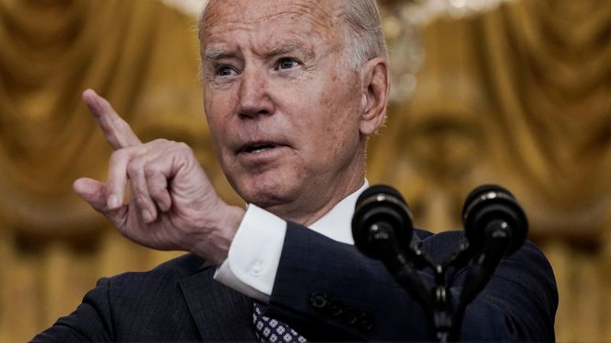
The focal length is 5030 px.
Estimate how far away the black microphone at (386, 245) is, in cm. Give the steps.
Opposite edges: (383, 184), (428, 309)
Actual span parallel to the image plane ≈ 9.7 cm
Span in the image = √((428 - 383)² + (309 - 184)²) = 133 px
Depth = focal length · actual span / span in the image = 5030 · 9.7 / 133 = 366.8 cm
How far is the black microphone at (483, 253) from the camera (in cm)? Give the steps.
Opposite edges: (476, 187), (459, 320)
Actual span parallel to the image plane ≈ 9.8 cm
Span in the image = √((476 - 459)² + (320 - 187)²) = 134 px
Depth = focal length · actual span / span in the image = 5030 · 9.8 / 134 = 367.9 cm
